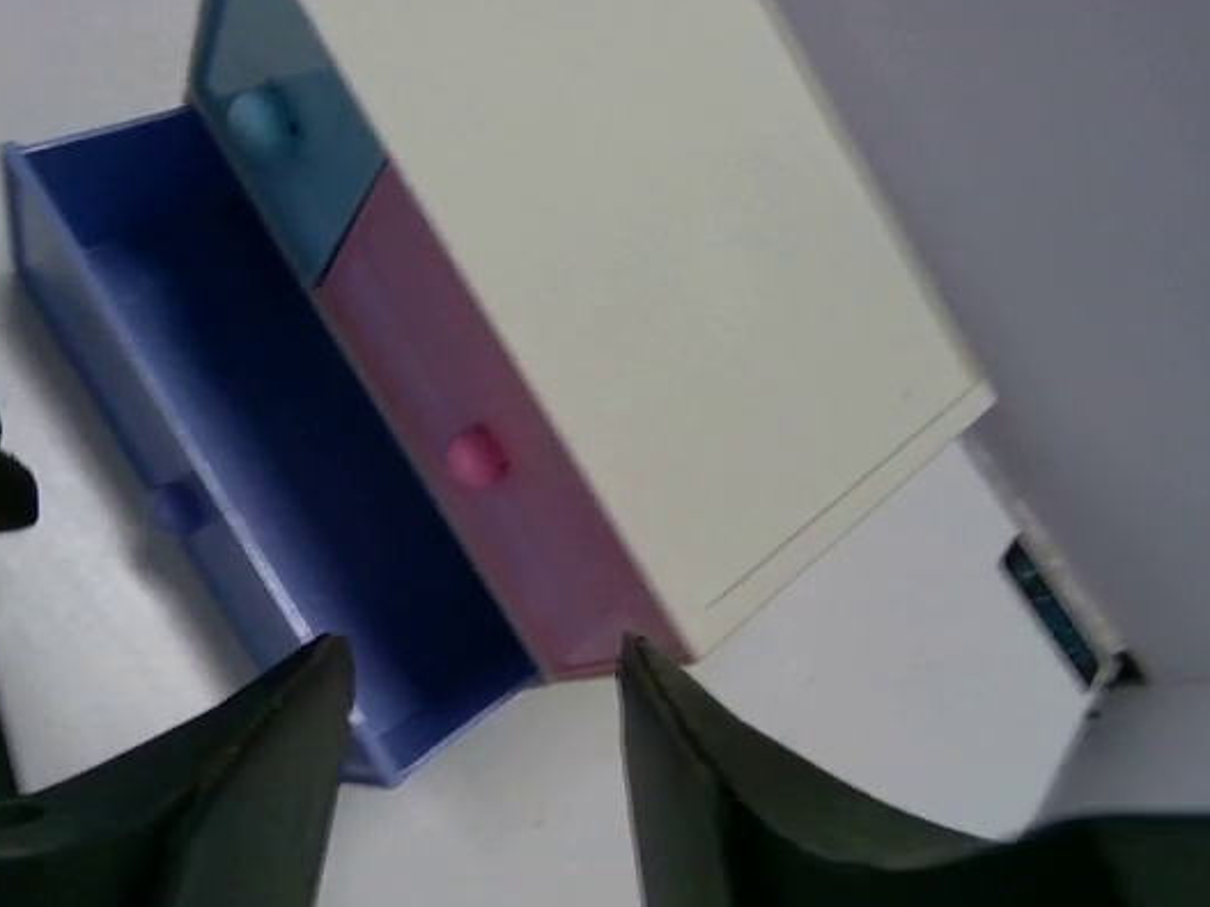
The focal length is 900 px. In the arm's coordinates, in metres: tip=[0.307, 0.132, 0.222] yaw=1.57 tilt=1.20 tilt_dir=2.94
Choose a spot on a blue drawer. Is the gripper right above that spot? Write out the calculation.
Blue drawer: at (269, 462)
Spot straight below the gripper: (243, 734)
Error right in the picture ≈ 0.000 m
Error up in the picture ≈ 0.106 m
Picture right, in the arm's axes = (cos(yaw), sin(yaw)) = (cos(1.57), sin(1.57)) = (0.001, 1.000)
Picture up, in the arm's axes = (-sin(yaw), cos(yaw)) = (-1.000, 0.001)
Move = error right × picture right + error up × picture up = 0.000 × (0.001, 1.000) + 0.106 × (-1.000, 0.001) = (-0.106, 0.000) m
Target = tip + move = (0.307, 0.132) + (-0.106, 0.000) = (0.201, 0.132) m
Length of the move = √((-0.106)² + 0.000²) = 0.106 m
Lined up (within 0.02 m)? 0.106 ≥ 0.02, so no
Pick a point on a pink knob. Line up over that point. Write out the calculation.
Pink knob: at (478, 462)
Spot straight below the gripper: (243, 734)
Error right in the picture ≈ 0.036 m
Error up in the picture ≈ 0.071 m
Picture right, in the arm's axes = (cos(yaw), sin(yaw)) = (cos(1.57), sin(1.57)) = (0.001, 1.000)
Picture up, in the arm's axes = (-sin(yaw), cos(yaw)) = (-1.000, 0.001)
Move = error right × picture right + error up × picture up = 0.036 × (0.001, 1.000) + 0.071 × (-1.000, 0.001) = (-0.071, 0.036) m
Target = tip + move = (0.307, 0.132) + (-0.071, 0.036) = (0.236, 0.168) m
Length of the move = √((-0.071)² + 0.036²) = 0.080 m
Lined up before the move (within 0.02 m)? 0.080 ≥ 0.02, so no
